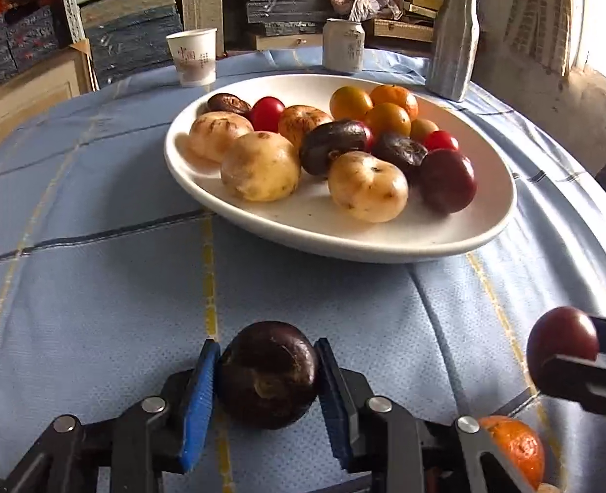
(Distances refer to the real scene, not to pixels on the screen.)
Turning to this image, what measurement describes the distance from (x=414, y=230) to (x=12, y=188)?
383 millimetres

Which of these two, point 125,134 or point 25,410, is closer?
point 25,410

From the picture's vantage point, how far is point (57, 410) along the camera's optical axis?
91 millimetres

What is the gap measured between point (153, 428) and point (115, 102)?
0.460 meters

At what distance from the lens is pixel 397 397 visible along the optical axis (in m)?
0.114

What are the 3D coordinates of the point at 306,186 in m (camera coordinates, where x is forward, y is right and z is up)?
(0.192, 0.003, 0.039)

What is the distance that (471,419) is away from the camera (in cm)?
6.7

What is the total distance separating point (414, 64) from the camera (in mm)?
511

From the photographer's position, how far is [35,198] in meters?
0.196

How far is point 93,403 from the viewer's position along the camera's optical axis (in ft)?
0.322

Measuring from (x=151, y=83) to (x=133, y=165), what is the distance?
273 millimetres

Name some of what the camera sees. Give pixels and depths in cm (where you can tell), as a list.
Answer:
- can (344, 43): 38.2 cm
- white plate (441, 233): 16.8 cm
- silver bottle (453, 43)
- paper cup (192, 56): 33.4 cm
- dark brown fruit (268, 380): 9.5 cm
- orange (515, 447)

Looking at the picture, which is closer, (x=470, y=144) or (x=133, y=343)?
(x=133, y=343)

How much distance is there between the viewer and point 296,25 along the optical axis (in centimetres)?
102.9

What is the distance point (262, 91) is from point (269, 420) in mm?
277

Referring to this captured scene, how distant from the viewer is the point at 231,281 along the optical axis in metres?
0.149

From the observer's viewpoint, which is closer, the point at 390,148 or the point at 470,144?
the point at 390,148

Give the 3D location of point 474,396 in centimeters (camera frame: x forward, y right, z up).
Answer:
(11.3, 8.4, -6.7)
